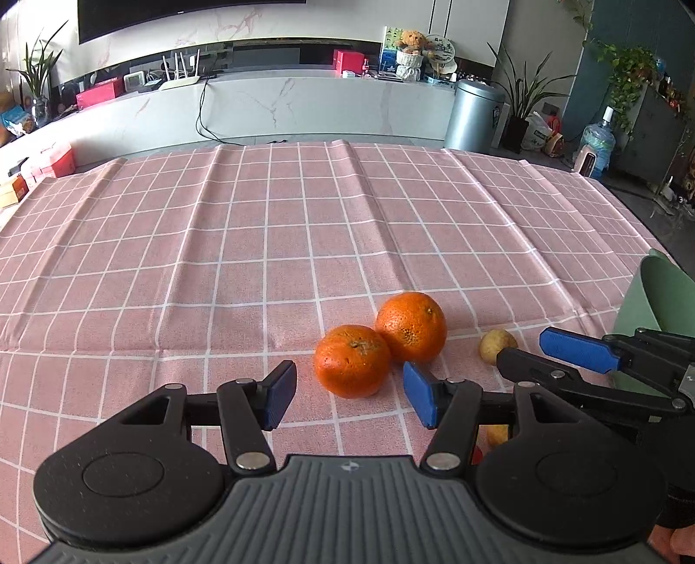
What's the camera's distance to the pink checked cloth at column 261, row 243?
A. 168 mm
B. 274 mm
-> B.
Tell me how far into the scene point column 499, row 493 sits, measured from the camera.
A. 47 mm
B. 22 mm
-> A.
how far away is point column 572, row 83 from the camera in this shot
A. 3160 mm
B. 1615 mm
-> B.
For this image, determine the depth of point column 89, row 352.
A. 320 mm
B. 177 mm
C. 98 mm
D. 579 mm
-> B.
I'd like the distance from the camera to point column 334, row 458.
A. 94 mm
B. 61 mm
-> B.
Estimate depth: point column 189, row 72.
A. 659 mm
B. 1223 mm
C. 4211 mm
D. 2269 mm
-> B.
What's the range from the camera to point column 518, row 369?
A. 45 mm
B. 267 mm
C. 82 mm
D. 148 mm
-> D.
